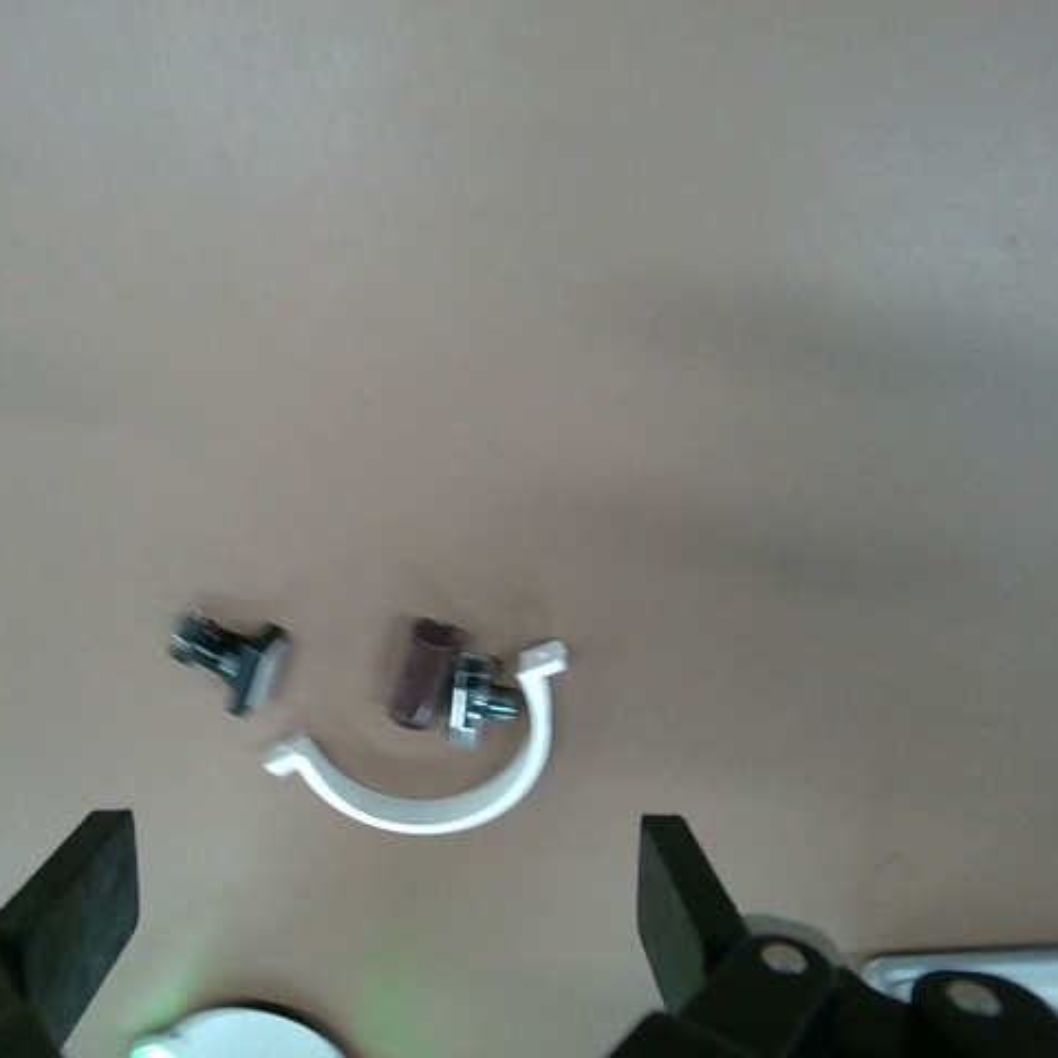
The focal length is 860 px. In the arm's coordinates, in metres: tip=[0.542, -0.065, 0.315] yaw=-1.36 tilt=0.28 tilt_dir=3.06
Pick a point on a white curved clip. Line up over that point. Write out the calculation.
White curved clip: pixel (457, 814)
Spot straight below the gripper: (469, 445)
Gap right in the picture ≈ -0.009 m
Gap up in the picture ≈ -0.239 m
Picture right, in the arm's axes = (cos(yaw), sin(yaw)) = (cos(-1.36), sin(-1.36)) = (0.209, -0.978)
Picture up, in the arm's axes = (-sin(yaw), cos(yaw)) = (0.978, 0.209)
Move = gap right · picture right + gap up · picture up = -0.009 · (0.209, -0.978) + (-0.239) · (0.978, 0.209) = (-0.236, -0.041) m
Goal = tip + move = (0.542, -0.065) + (-0.236, -0.041) = (0.306, -0.106) m
Distance to move = √((-0.236)² + (-0.041)²) = 0.240 m
Lined up before the move (within 0.02 m)? 0.240 ≥ 0.02, so no
